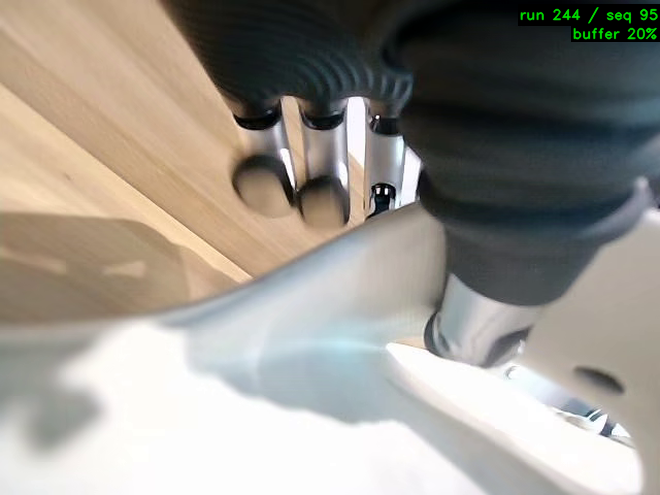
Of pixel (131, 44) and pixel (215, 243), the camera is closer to pixel (131, 44).
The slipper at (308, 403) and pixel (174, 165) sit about 11 cm from each other.
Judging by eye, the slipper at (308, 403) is 13 cm from the camera.
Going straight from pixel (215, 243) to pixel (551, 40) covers 13 cm.
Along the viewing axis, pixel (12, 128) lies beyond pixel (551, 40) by 5 cm.
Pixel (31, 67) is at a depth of 9 cm.
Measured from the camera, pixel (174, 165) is 12 cm away.
